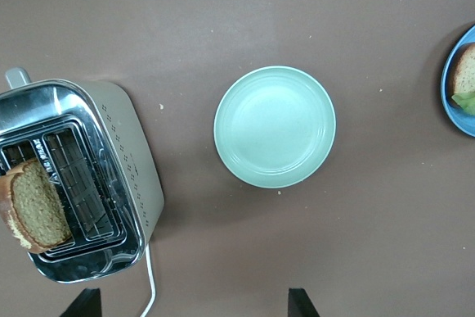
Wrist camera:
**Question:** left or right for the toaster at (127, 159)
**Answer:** Left

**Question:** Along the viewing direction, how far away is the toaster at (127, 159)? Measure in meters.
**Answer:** 0.408 m

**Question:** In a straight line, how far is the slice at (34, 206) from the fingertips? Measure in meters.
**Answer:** 0.284 m

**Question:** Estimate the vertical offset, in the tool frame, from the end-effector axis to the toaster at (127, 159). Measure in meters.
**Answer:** 0.060 m up

